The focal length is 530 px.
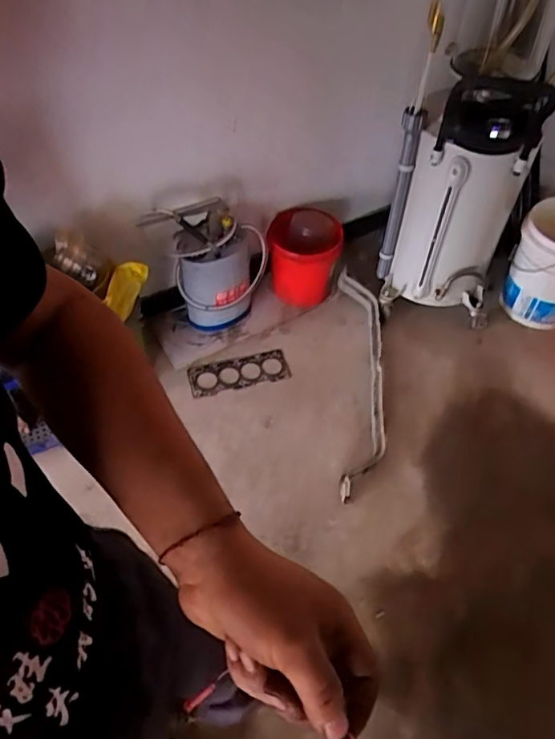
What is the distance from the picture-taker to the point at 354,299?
1867 millimetres

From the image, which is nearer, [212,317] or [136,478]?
[136,478]

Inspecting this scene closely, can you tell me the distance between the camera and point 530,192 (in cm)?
189.8

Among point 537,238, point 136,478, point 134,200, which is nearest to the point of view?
point 136,478

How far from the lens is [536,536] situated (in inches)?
66.91

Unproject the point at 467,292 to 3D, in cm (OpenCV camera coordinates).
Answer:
(64.1, -25.9, 180.1)

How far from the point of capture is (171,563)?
0.336 m

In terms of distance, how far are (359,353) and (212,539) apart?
1.463m

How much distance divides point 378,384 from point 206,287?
0.618 m

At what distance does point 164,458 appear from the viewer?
1.160 ft

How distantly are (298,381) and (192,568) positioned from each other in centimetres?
140.2

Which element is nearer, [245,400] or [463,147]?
[463,147]

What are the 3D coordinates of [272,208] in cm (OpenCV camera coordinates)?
(-1.7, -53.9, 178.6)

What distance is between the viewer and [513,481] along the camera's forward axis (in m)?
1.670

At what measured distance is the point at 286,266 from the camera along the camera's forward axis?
173.0 cm

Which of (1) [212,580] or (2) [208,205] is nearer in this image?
(1) [212,580]

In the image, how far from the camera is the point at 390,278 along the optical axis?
1815mm

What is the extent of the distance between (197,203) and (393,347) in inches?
30.41

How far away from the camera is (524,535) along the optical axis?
1715mm

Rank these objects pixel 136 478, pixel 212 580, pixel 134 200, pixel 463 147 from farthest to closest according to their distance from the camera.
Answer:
pixel 134 200 → pixel 463 147 → pixel 136 478 → pixel 212 580

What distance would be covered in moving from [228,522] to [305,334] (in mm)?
1513

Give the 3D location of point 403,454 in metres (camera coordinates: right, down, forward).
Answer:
(0.385, 0.260, 1.637)

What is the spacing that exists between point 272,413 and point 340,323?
1.351 ft
